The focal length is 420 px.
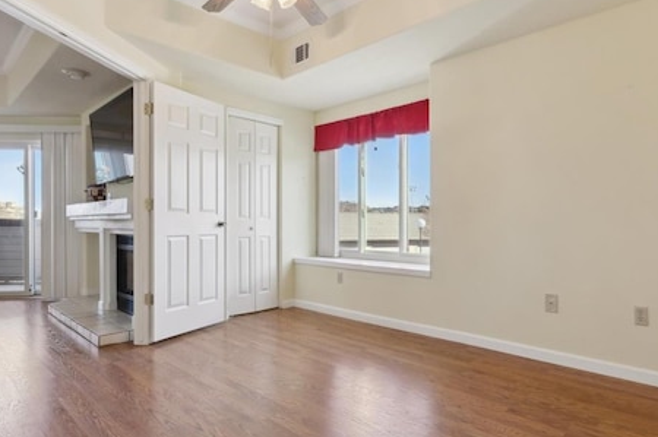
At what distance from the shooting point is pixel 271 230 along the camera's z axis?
4698mm

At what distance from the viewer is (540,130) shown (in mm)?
2827

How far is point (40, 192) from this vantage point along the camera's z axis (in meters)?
5.99

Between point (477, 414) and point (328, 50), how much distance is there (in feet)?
9.38

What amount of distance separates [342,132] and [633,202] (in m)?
2.94

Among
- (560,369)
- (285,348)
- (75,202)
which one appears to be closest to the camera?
(560,369)

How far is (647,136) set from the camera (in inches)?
92.4

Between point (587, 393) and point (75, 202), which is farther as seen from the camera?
point (75, 202)

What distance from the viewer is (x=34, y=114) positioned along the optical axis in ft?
19.3

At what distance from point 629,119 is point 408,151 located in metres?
2.06

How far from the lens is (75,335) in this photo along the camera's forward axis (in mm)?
3798

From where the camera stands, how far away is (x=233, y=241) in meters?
4.38

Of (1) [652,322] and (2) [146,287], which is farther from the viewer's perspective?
(2) [146,287]

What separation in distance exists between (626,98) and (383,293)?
2.46 m

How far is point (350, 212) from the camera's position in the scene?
479 cm

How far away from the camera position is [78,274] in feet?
19.3

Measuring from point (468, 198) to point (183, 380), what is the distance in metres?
2.40

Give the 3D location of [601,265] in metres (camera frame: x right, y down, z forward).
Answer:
(1.78, 0.30, 2.54)

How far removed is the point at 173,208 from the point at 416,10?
2.46 m

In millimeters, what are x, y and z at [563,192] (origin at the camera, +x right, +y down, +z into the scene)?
(1617, -181, 2710)

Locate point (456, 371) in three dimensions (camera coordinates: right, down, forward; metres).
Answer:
(0.85, 1.01, 2.65)

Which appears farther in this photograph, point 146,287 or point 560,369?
point 146,287

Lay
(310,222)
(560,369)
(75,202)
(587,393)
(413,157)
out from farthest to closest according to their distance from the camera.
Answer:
(75,202), (310,222), (413,157), (560,369), (587,393)
